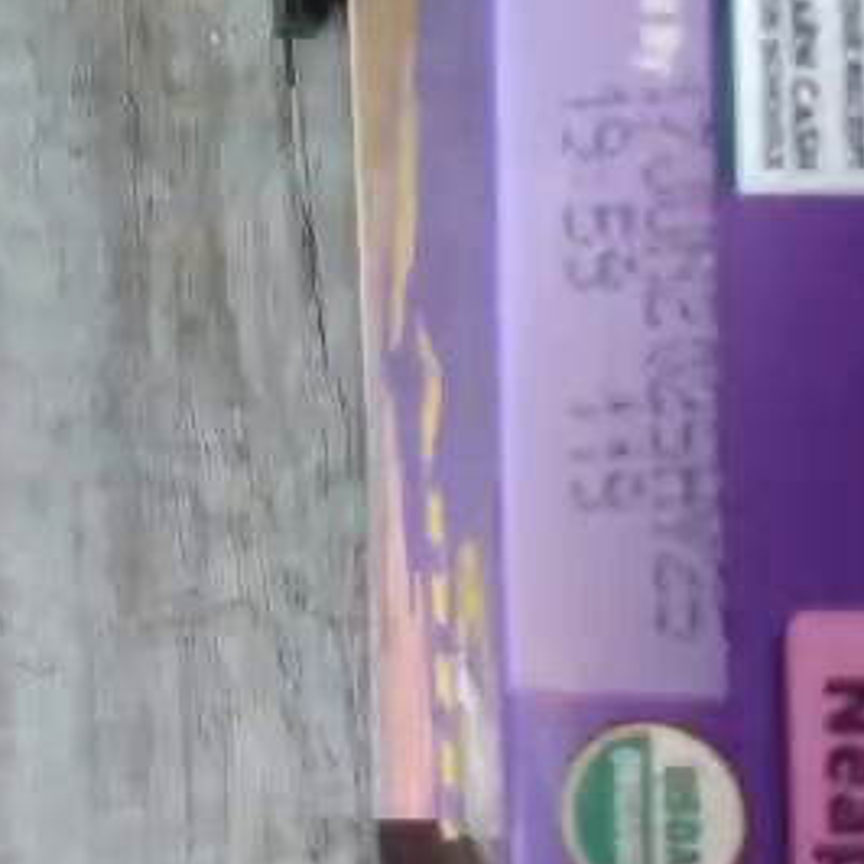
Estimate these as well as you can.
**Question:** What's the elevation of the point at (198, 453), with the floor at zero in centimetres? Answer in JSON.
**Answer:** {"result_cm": 0.0}

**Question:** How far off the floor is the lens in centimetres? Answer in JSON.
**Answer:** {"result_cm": 38.4}

